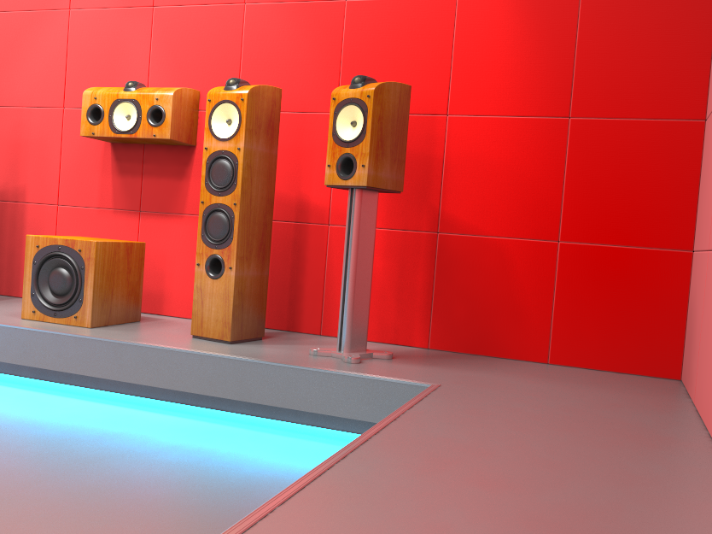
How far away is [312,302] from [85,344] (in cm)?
101

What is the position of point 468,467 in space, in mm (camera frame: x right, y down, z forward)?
(233, 418, 1581)

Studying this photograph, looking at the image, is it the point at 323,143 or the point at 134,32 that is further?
the point at 134,32

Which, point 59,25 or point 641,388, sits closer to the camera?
point 641,388

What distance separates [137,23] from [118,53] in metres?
0.18

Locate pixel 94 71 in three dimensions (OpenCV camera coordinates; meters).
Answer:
(-1.32, -0.99, 3.79)

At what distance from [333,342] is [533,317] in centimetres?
84

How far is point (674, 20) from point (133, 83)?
7.61 feet

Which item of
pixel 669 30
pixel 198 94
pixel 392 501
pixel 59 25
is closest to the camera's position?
pixel 392 501

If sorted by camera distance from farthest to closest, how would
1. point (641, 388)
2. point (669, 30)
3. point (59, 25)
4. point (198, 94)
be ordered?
1. point (59, 25)
2. point (198, 94)
3. point (669, 30)
4. point (641, 388)

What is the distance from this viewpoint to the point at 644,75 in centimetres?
297

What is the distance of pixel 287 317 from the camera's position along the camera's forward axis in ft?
11.4

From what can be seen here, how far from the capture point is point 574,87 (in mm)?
3050

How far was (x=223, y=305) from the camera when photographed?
2.97m

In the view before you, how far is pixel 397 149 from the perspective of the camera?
2853mm

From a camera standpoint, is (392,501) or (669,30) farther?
(669,30)

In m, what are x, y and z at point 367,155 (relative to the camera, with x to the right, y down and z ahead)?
(0.04, -0.40, 2.73)

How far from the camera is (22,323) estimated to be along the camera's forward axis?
3.09 metres

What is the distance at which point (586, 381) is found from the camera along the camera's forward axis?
9.05 feet

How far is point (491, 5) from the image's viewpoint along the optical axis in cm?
315

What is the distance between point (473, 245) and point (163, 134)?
147cm

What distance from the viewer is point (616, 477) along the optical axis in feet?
5.25

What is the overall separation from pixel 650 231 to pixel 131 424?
2.07 m
